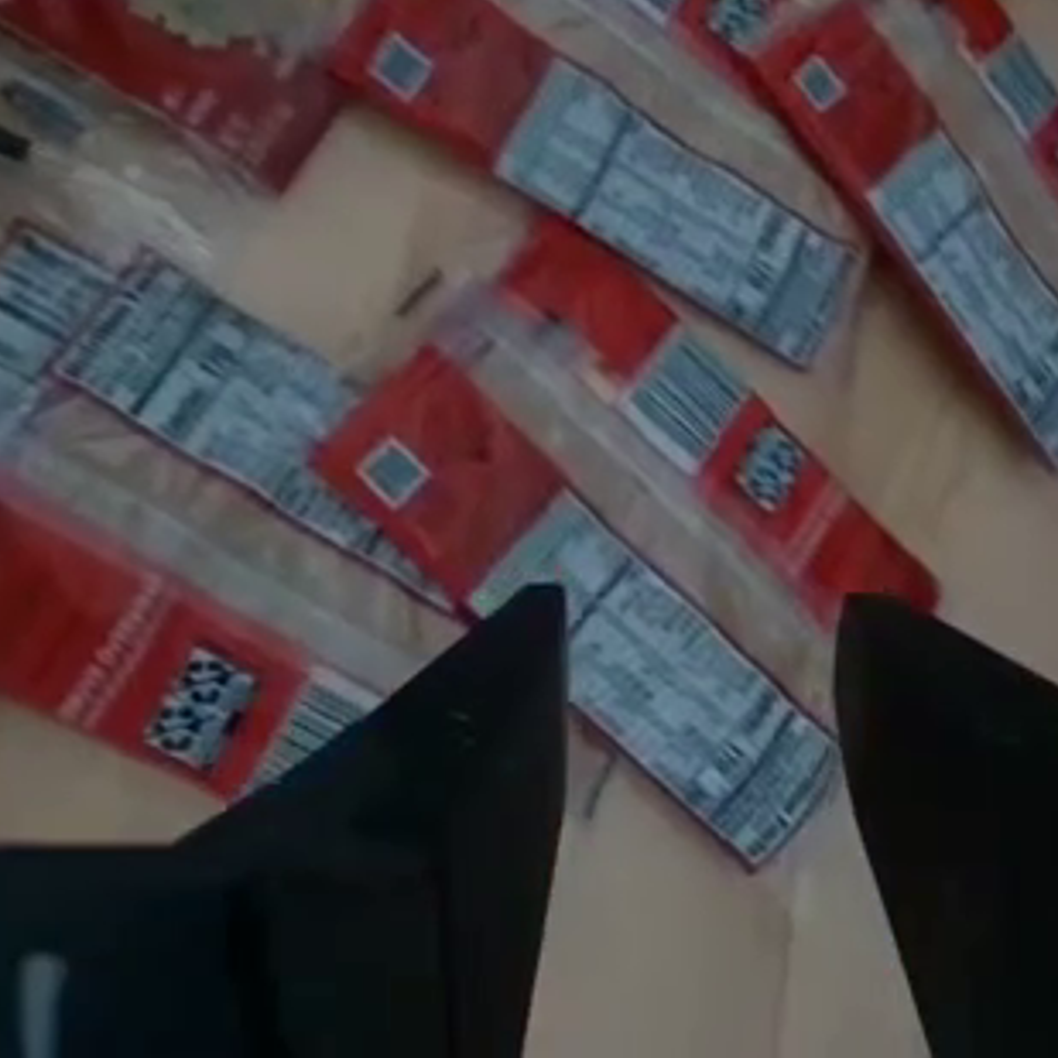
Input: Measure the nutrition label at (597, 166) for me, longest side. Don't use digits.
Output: Eleven centimetres.
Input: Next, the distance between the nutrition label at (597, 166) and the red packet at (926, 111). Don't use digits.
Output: Eleven centimetres.
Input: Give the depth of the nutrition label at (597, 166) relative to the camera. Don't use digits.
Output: Thirty-one centimetres.
